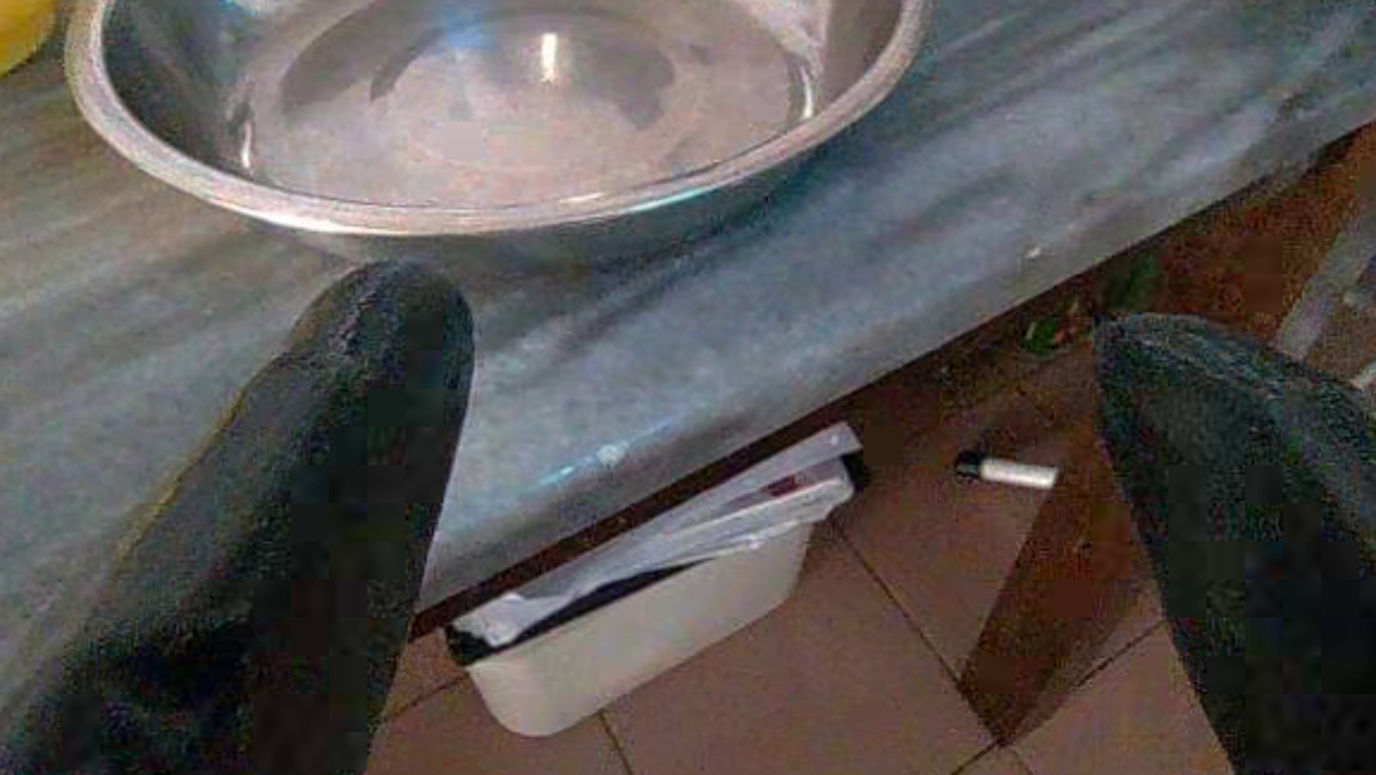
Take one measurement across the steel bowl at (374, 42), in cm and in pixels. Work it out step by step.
Actual span ≈ 15.2 cm
Edge pixels: (70, 42), (919, 42)
Span in the image = 919 - 70 = 849 px
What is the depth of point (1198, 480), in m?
0.081
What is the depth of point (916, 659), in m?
0.824
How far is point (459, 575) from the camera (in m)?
0.142
